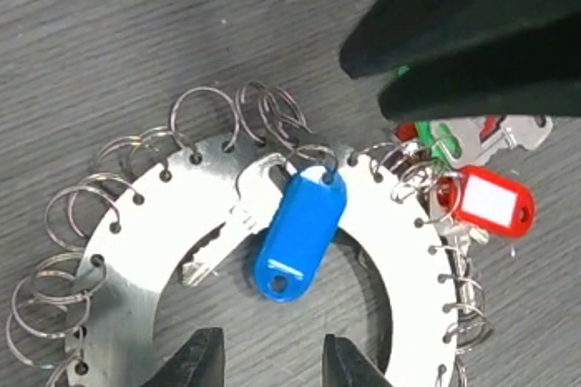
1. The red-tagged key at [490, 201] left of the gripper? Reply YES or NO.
NO
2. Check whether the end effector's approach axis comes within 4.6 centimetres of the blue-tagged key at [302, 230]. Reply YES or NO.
YES
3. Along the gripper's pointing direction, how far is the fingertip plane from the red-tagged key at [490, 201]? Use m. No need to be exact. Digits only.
0.10
